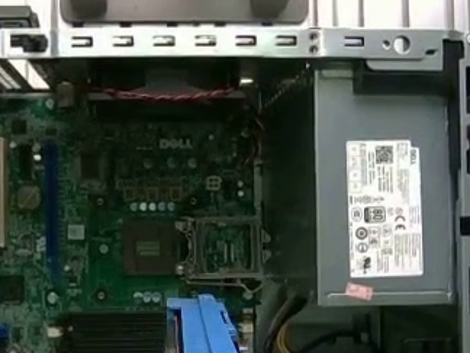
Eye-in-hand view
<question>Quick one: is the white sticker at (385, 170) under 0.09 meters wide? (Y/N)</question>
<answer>Y</answer>
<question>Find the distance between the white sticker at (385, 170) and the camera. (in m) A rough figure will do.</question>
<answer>roughly 0.33 meters</answer>
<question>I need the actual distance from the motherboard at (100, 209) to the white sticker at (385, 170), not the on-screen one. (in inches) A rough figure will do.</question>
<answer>roughly 9 inches</answer>
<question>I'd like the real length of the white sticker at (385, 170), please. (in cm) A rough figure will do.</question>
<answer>roughly 8 centimeters</answer>
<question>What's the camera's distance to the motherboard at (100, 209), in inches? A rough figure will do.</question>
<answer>roughly 18 inches</answer>
